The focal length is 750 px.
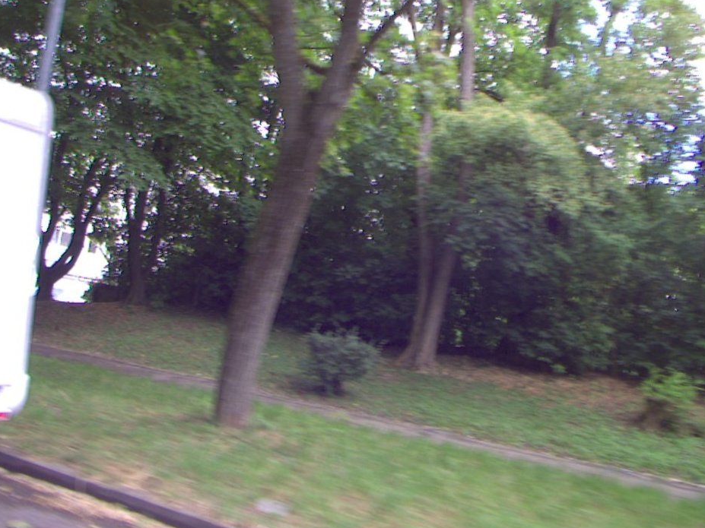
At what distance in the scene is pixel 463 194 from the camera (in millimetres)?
15423

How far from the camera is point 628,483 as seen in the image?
871 centimetres

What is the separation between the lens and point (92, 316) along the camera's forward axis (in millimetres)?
20729

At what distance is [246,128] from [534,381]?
27.6 ft

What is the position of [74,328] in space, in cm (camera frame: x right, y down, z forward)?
(-698, 158, 1915)

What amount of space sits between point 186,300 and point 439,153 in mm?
12230

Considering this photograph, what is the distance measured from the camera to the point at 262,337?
7.22 m

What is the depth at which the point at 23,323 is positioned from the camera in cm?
569

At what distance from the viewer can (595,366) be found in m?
14.2

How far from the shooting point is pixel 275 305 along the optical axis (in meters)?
7.31

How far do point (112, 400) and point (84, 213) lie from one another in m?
20.2

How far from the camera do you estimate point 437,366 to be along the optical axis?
1564 cm

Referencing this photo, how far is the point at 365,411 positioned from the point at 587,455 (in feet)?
12.3

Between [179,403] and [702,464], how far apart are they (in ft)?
23.1

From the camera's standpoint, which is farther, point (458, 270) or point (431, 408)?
point (458, 270)

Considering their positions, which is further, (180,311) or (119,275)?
(119,275)

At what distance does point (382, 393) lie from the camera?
1377 centimetres

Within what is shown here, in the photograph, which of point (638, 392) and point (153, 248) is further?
point (153, 248)

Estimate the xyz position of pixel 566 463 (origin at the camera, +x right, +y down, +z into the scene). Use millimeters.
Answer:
(2762, 2476, 9451)

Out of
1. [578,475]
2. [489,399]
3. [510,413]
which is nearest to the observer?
[578,475]

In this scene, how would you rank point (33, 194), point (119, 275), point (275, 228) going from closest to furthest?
point (33, 194), point (275, 228), point (119, 275)

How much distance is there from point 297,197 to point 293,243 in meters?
0.43

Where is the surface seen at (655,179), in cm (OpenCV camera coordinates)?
(636, -170, 1562)
